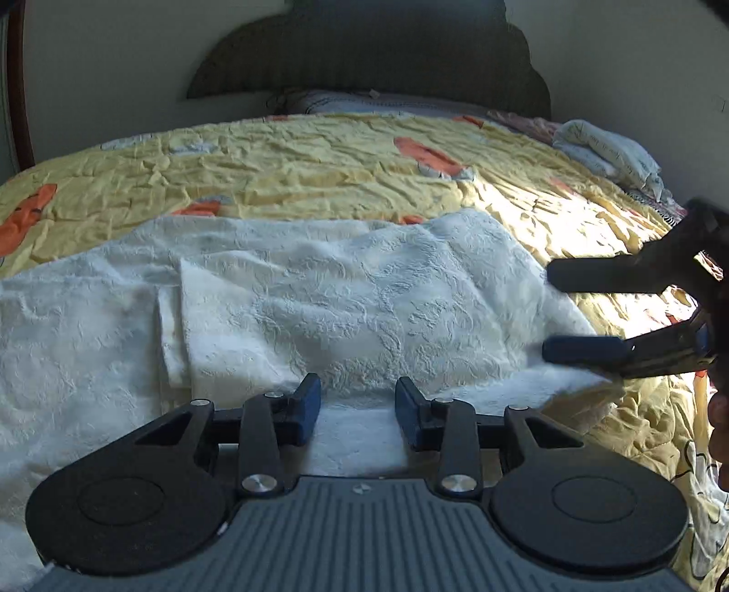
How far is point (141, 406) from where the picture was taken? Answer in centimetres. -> Somewhere near 13.3 centimetres.
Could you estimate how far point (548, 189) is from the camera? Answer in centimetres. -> Approximately 47.0 centimetres.
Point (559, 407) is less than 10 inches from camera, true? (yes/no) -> yes
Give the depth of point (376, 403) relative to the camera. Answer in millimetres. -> It's roughly 148 millimetres from the lens.
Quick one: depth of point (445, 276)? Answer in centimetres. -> It's 20.9 centimetres away.
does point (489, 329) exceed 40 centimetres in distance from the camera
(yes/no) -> no
